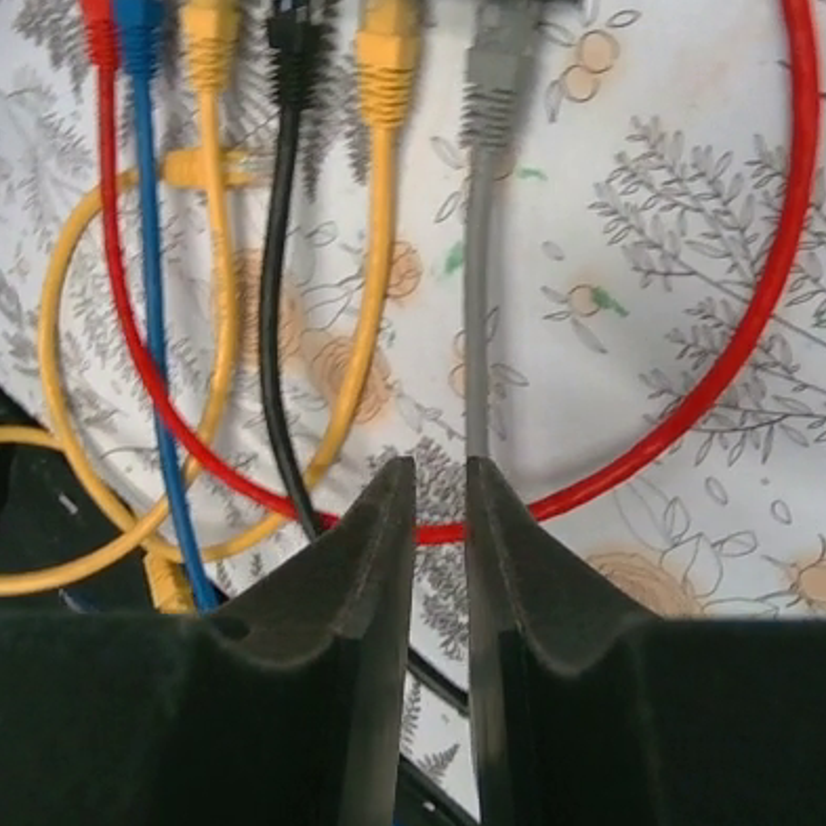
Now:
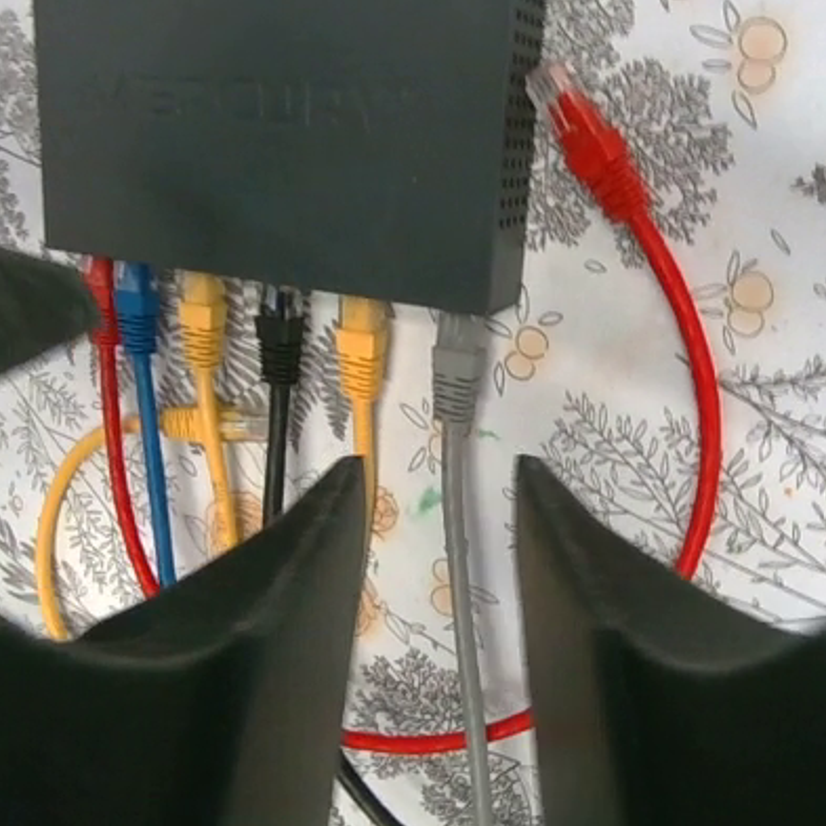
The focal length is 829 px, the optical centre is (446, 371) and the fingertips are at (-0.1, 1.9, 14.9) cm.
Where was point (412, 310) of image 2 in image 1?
[452, 10]
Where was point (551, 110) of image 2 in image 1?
out of view
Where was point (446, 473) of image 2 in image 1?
[471, 216]
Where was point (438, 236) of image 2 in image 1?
out of view
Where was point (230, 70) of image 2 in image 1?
out of view
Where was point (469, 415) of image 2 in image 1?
[507, 140]
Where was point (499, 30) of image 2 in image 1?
out of view
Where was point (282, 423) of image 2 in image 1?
[291, 158]
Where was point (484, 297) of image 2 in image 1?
out of view
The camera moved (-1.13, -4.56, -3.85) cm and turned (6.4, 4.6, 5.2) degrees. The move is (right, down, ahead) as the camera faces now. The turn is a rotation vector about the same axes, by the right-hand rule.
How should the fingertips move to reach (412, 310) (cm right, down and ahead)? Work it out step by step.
Same point in image 1: (452, 10)
Lens distortion: small
With the camera's turn undone = (452, 10) rotated by (-6.4, -4.6, -5.2) degrees = (359, 118)
Disparity in y = 118 - 310 = -192 px
Pixels from centre = 118 - 371 = -253 px
Depth = (focal length * move down - pixels from centre * move ahead) / disparity = (829 * (-4.56) - (-253) * (-3.85)) / (-192) = (-3780.24 - 974.05) / (-192) = -4754.29 / (-192) = 24.8 cm
Right of the camera = (x - centre x) * depth / focal length = (412 - 446) * 24.8 / 829 = -1.0 cm
Down from the camera = (y - centre y) * depth / focal length = (310 - 371) * 24.8 / 829 = -1.8 cm
Offset = (right, down, depth) - fingertips = (-1.0, -1.8, 24.8) - (-0.1, 1.9, 14.9) = (-0.9, -3.7, 9.9) cm
Between the fingers? no
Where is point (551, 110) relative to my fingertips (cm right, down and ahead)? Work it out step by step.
Same point in image 1: out of view, so can't triangulate
Depth: about 20.5 cm
Right of the camera = (x - centre x) * depth / focal length = (551 - 446) * 20.5 / 829 = 2.6 cm
Down from the camera = (y - centre y) * depth / focal length = (110 - 371) * 20.5 / 829 = -6.5 cm
Offset = (right, down, depth) - fingertips = (2.6, -6.5, 20.5) - (-0.1, 1.9, 14.9) = (2.7, -8.4, 5.6) cm
Between the fingers? no
